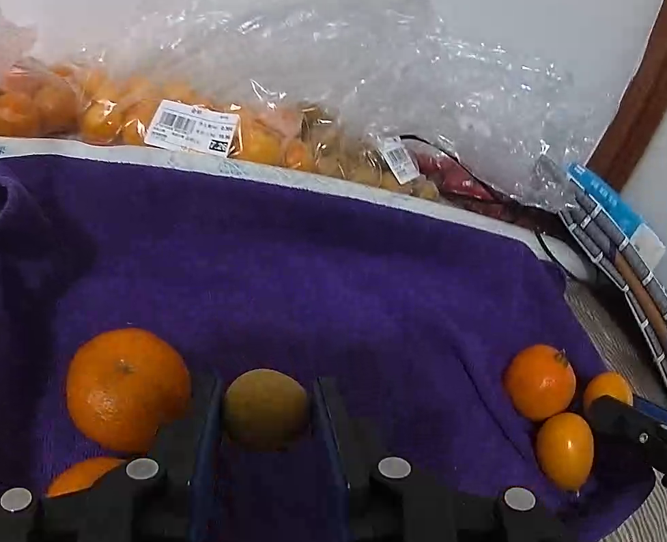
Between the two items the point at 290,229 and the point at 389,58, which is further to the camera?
the point at 389,58

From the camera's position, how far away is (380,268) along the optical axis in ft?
0.827

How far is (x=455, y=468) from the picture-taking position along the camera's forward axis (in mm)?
172

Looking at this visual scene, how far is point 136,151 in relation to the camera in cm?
19.7

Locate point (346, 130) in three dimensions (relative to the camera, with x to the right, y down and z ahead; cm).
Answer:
(1.2, -10.7, 31.1)

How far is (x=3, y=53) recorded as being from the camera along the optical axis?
167mm

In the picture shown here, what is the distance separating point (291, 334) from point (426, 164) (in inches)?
10.22

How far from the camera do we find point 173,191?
193 millimetres

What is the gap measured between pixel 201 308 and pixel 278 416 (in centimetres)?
8.7

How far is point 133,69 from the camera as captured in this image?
25.5cm

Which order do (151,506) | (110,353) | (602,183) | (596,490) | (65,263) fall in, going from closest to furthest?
(151,506) < (110,353) < (65,263) < (596,490) < (602,183)

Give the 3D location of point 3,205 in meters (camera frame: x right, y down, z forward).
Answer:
(-0.123, -0.026, 0.121)

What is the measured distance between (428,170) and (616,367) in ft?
0.864

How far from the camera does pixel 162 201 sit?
191 mm

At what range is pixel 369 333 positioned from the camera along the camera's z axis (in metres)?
0.212

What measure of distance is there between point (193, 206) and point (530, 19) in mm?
449

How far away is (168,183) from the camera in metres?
0.191

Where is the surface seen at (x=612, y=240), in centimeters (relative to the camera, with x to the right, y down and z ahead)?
(27.9, -3.1, 34.8)

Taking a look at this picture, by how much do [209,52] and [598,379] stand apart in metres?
0.346

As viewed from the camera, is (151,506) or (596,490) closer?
(151,506)

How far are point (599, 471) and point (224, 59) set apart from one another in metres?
0.381

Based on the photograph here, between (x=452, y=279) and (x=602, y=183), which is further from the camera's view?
(x=602, y=183)

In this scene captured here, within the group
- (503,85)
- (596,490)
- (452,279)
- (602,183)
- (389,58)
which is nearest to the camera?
(596,490)
